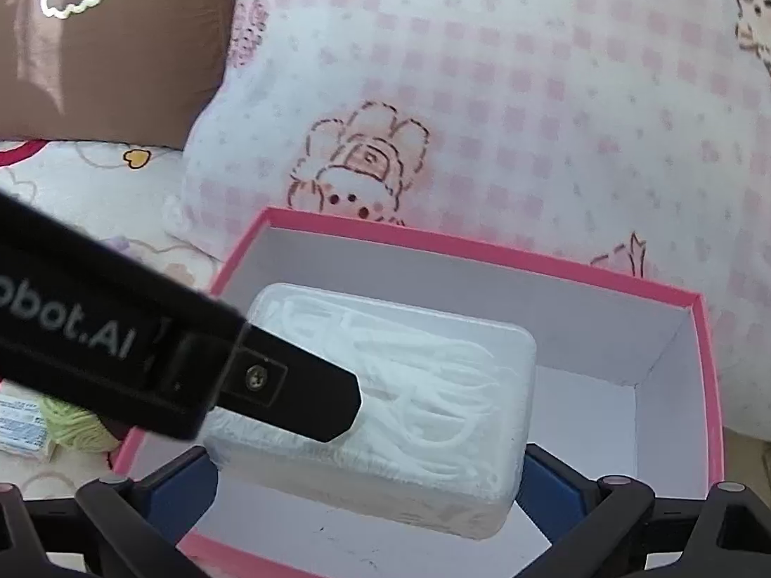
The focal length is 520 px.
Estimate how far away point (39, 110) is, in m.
0.516
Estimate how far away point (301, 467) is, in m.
0.116
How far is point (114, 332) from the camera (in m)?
0.066
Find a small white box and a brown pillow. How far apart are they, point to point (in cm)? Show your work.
Small white box: at (462, 486), depth ~ 10.6 cm
Brown pillow: at (86, 13), depth ~ 41.6 cm
Difference in the image plane ~ 48.4 cm
Depth difference = 41.6 - 10.6 = 31.0 cm
Distance = sqrt(difference in the image plane**2 + depth difference**2) = sqrt(48.4**2 + 31.0**2) = 57.5 cm
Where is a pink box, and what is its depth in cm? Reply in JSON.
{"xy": [625, 388], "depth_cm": 34.6}
